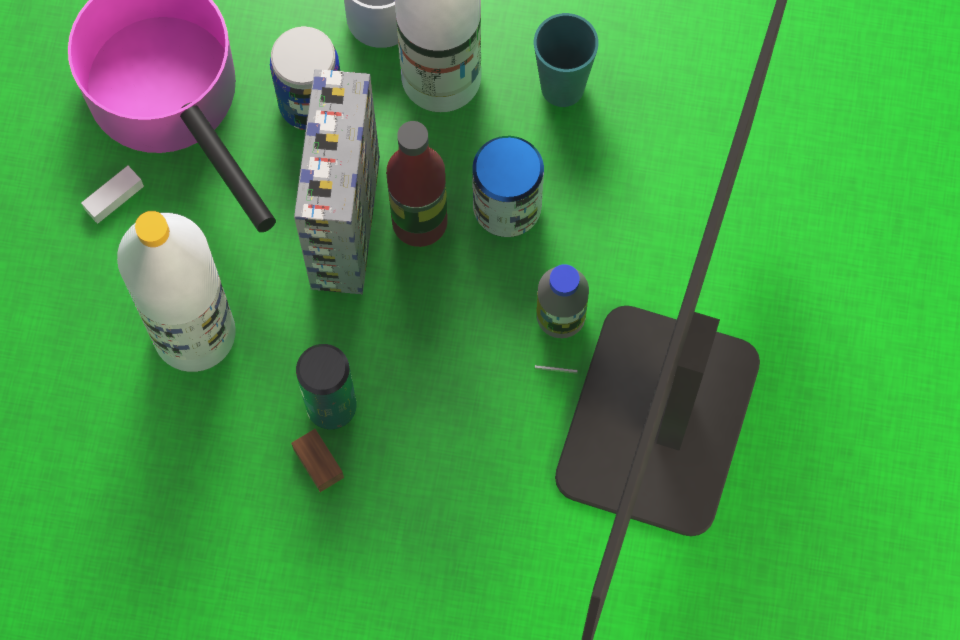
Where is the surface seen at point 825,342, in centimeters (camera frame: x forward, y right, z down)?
(231.3, 36.5, 2.4)

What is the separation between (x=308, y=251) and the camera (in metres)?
2.221

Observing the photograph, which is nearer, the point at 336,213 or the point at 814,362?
the point at 336,213

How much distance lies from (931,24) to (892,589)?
0.640m

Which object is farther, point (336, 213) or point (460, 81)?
point (460, 81)

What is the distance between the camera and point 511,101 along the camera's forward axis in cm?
240.3

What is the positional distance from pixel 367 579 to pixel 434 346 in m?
0.258

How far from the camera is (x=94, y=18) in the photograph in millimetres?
2367

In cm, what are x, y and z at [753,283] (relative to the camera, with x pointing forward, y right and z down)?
(233.5, 29.1, -3.9)

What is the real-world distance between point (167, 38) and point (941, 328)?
900 millimetres

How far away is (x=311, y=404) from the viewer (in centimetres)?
220.7

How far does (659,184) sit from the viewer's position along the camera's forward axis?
2.371 meters

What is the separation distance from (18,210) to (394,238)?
407 mm

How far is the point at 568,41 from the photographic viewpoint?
235.9cm

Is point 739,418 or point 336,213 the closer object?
point 336,213

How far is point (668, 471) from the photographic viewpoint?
7.411 feet

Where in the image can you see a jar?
(299,70)

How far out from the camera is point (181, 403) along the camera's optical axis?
2.294 m
